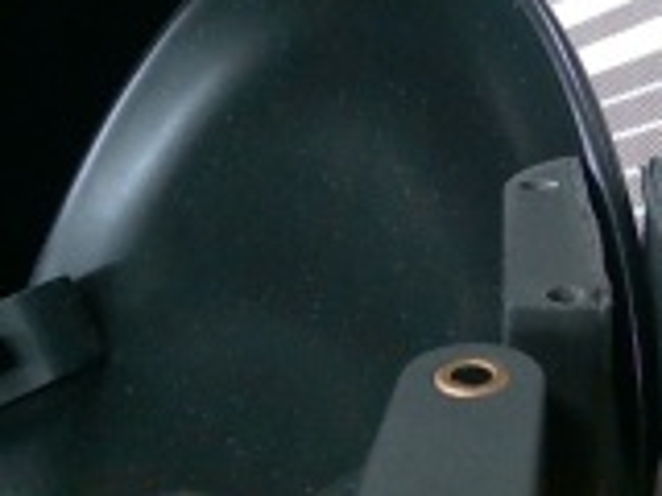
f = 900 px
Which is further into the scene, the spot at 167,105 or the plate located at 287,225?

spot at 167,105

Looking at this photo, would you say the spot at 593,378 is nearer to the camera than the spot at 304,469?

Yes.

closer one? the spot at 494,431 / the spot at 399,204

spot at 494,431

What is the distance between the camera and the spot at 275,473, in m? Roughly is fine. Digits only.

0.19

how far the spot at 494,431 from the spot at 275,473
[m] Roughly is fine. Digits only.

0.13

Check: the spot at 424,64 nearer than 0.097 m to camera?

No.

